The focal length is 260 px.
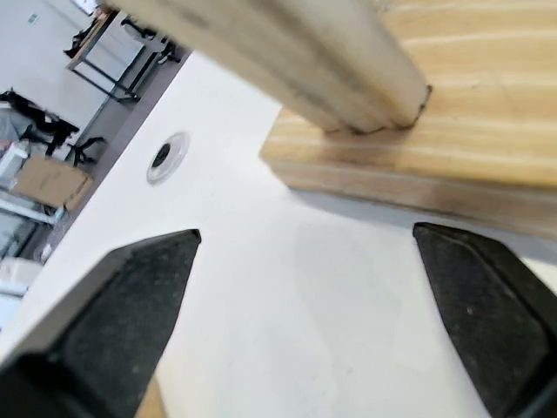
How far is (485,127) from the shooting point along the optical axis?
74 millimetres

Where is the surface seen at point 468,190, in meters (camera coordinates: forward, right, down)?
(0.078, 0.052, -0.010)

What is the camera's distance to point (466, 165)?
74mm

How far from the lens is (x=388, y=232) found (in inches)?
4.30

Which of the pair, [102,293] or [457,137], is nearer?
[102,293]

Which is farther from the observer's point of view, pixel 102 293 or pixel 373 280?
pixel 373 280

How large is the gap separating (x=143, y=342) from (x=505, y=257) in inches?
3.51

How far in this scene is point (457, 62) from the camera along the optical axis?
3.40 inches

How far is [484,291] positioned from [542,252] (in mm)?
37

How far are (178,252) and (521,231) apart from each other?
0.354 ft

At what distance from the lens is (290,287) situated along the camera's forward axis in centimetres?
12.7

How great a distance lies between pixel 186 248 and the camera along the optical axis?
0.088 m

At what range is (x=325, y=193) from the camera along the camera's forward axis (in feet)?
0.444

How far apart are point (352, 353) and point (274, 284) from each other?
0.050 meters

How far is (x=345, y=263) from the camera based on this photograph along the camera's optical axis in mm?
116

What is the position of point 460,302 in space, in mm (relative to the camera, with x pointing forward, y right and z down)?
(70, 45, 21)

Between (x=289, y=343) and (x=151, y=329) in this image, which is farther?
(x=289, y=343)

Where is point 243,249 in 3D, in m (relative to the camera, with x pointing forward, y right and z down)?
(0.156, -0.028, 0.016)

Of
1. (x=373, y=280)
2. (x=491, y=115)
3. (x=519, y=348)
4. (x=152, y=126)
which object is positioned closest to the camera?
(x=519, y=348)

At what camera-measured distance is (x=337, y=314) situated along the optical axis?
10.8cm

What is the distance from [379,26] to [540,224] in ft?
0.238

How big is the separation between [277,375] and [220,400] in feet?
0.113

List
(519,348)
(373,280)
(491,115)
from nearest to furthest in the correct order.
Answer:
(519,348)
(491,115)
(373,280)
